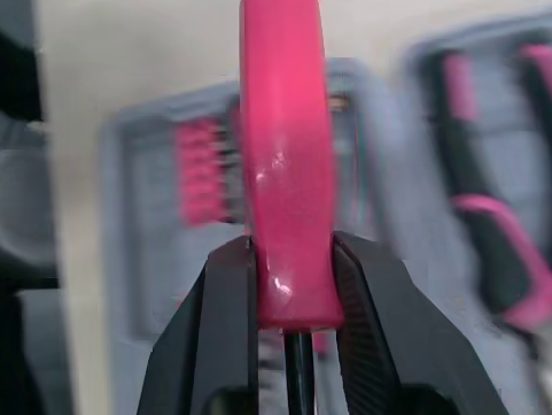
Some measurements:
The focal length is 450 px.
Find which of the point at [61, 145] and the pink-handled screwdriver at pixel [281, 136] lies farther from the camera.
The more distant is the point at [61, 145].

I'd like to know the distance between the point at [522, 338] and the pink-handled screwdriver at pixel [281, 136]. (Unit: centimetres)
12 cm

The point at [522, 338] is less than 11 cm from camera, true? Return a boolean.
False

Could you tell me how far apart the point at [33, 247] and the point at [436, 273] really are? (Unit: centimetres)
roughly 25 cm

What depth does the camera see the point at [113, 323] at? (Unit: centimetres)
The camera is 17 cm from the point at [113, 323].

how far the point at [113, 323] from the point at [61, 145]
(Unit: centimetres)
My estimate is 9 cm.

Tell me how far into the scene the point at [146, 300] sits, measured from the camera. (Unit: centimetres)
It's about 18 cm away.

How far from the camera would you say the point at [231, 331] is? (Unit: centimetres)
Roughly 6 cm from the viewpoint.

